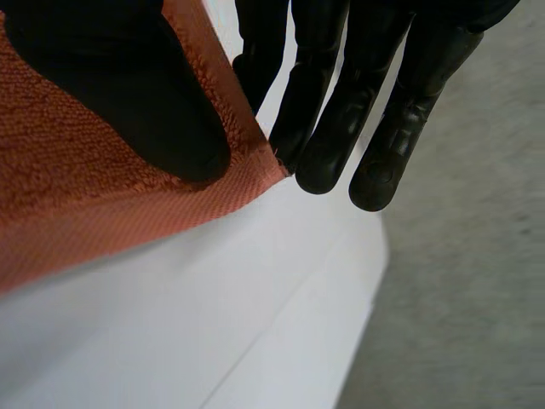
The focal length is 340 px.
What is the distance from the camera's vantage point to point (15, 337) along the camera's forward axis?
4.89 inches

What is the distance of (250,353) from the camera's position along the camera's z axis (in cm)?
23.3

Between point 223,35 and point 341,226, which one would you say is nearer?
point 223,35

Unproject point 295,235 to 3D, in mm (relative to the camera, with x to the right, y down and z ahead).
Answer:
(25, 32, 321)

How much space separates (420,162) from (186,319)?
1.583ft

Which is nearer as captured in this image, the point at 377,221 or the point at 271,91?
the point at 271,91

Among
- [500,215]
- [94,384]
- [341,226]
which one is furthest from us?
[500,215]

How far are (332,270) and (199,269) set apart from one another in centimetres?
20.5

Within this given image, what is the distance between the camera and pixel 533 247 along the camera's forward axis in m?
0.510

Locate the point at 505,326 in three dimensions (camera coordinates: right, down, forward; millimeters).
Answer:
(402, 213, 565)

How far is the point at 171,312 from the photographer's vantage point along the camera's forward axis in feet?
0.608

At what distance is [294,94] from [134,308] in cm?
12.8

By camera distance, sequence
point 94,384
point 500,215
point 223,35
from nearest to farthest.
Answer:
point 94,384 < point 223,35 < point 500,215

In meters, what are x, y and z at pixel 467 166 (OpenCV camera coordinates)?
(0.308, -0.055, 0.519)

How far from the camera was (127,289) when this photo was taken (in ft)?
0.547

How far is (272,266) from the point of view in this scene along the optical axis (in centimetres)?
27.7

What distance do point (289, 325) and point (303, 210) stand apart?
0.116 metres

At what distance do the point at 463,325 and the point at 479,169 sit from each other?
287 mm

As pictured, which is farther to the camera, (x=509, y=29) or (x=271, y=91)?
(x=509, y=29)

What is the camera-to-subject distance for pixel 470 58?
47.5 centimetres

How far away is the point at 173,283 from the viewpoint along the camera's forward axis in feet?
0.624

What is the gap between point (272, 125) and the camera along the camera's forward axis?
330mm

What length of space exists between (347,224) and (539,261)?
0.324 m
